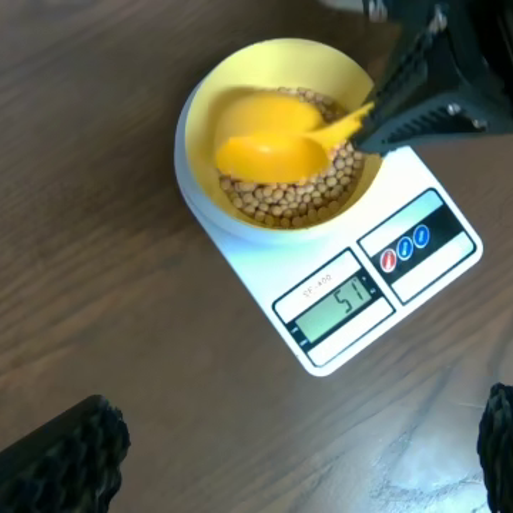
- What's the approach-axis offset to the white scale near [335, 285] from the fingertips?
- 0.205 m
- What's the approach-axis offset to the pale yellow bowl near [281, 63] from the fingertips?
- 0.247 m
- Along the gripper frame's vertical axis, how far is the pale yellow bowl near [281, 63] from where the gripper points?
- up by 0.054 m
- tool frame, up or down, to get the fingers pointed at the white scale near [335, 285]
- down
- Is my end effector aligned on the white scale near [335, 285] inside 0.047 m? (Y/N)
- N
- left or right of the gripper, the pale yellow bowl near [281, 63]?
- left
